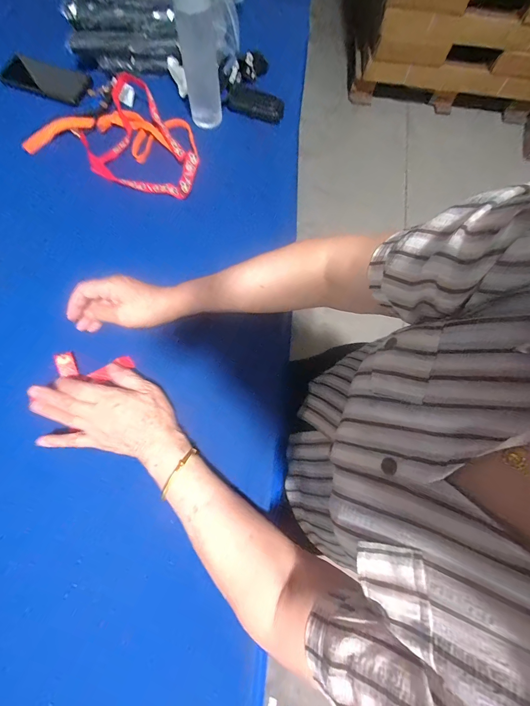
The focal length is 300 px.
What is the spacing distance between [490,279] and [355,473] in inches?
7.24

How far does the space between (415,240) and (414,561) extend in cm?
25.3

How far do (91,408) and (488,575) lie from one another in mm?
391

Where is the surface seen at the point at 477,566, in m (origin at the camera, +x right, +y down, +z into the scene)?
(0.124, 0.125, 0.174)

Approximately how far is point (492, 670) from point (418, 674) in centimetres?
5.3

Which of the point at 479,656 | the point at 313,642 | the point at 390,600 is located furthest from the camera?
the point at 313,642

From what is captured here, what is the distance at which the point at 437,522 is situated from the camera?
0.686ft

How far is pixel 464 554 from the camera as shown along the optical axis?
0.18 m

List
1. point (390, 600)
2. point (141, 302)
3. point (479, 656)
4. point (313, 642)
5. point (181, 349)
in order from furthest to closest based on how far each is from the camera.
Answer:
1. point (181, 349)
2. point (141, 302)
3. point (313, 642)
4. point (390, 600)
5. point (479, 656)

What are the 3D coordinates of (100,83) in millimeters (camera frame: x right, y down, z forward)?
(-328, -537, 591)

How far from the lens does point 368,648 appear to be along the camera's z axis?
217 mm

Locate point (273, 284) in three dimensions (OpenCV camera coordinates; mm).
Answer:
(11, -88, 386)

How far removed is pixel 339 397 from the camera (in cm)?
43.6

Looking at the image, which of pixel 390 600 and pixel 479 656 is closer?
pixel 479 656

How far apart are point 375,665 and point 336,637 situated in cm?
3.4

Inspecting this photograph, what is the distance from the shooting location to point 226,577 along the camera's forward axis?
0.30 m

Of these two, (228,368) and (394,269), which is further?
(228,368)

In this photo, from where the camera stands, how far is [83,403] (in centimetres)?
35.8

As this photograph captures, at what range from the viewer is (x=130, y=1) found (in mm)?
530

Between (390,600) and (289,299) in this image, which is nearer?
(390,600)

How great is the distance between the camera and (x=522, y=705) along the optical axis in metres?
0.15

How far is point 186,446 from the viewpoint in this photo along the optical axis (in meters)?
0.37

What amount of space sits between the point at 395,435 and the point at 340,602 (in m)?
0.16
